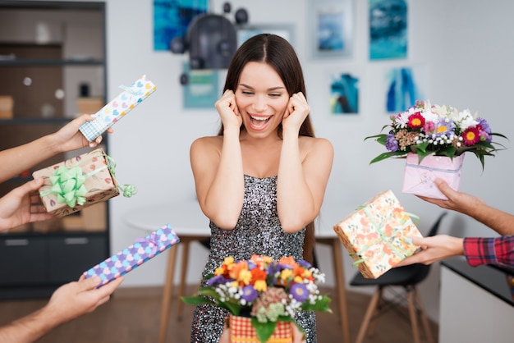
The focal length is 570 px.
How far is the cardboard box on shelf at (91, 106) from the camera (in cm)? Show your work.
Edge pixels: (77, 106), (103, 104)
Physical size ≈ 23.1 cm
Size in the image = √((103 - 77)² + (106 - 104)²) = 26 px
Distance from the camera = focal length · physical size / size in the image = 570 · 23.1 / 26 = 506.4 cm
